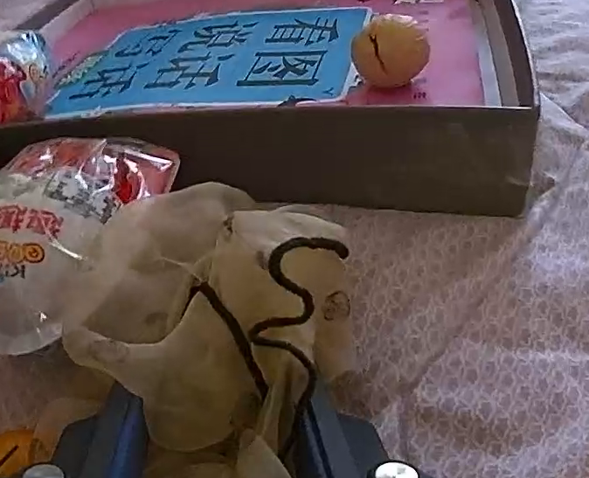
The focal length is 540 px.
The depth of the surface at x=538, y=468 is 10 cm.
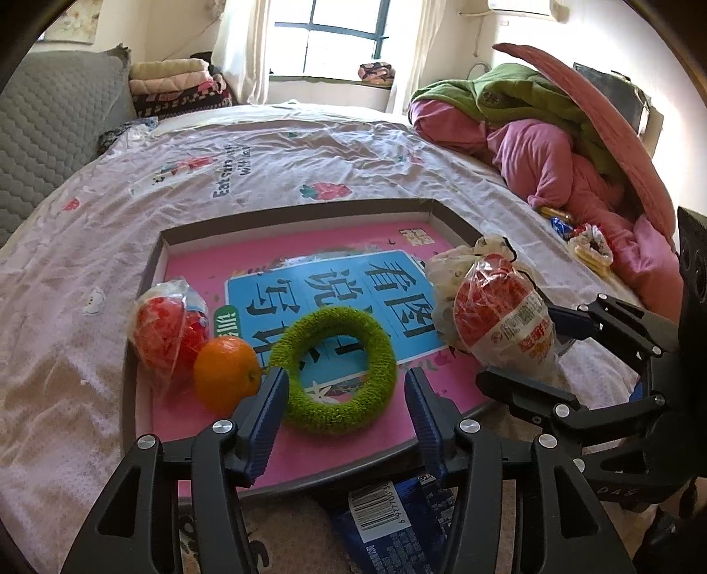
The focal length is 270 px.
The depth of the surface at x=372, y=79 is 213 cm.
